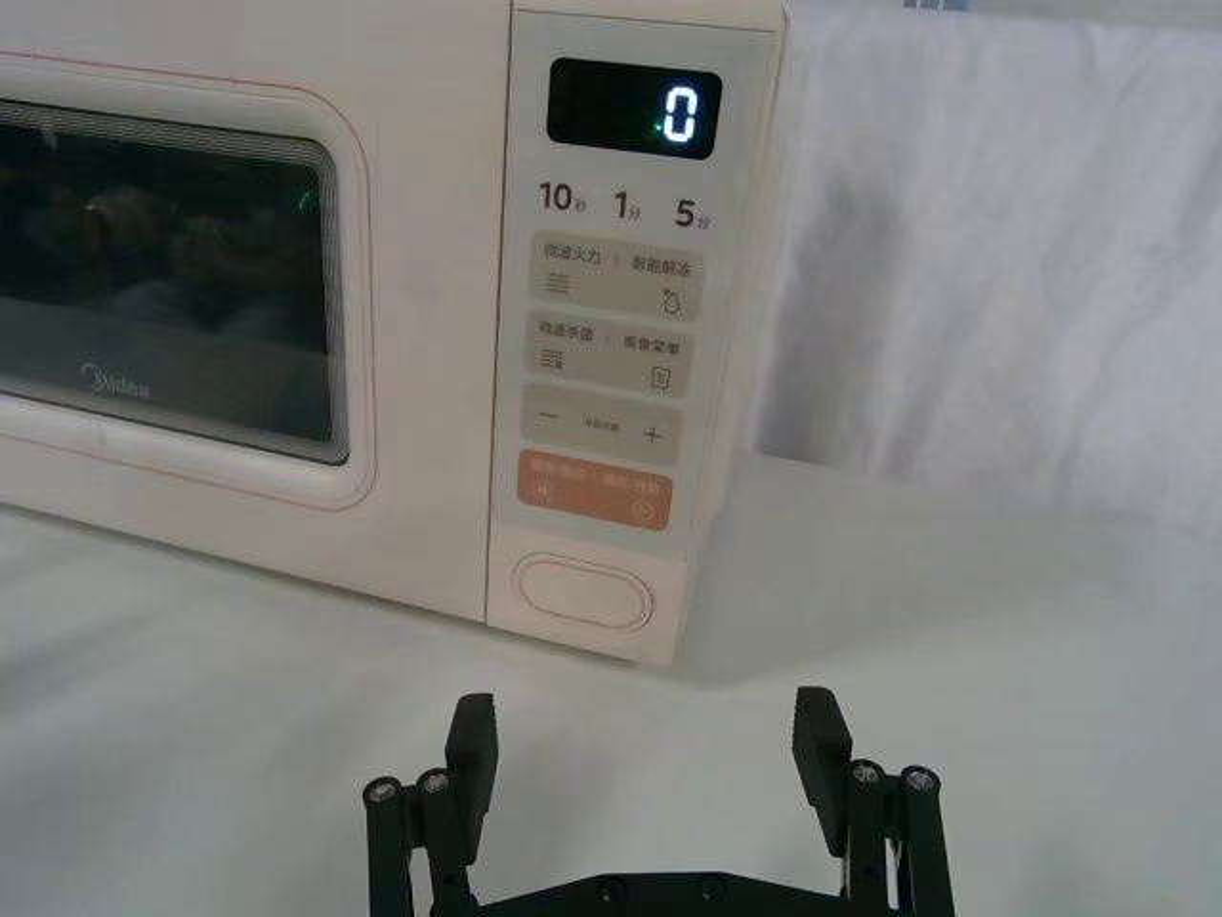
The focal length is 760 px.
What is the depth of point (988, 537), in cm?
47.6
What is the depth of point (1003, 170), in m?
0.53
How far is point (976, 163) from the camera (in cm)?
52.7
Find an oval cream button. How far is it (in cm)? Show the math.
Location: (587, 591)
Edges: (515, 576), (652, 609)
Size in pixels = √((652 - 515)² + (609 - 576)²) = 141 px
Physical size ≈ 5.7 cm
Distance from the camera = focal length × physical size / size in pixels = 760 × 5.7 / 141 = 30.7 cm
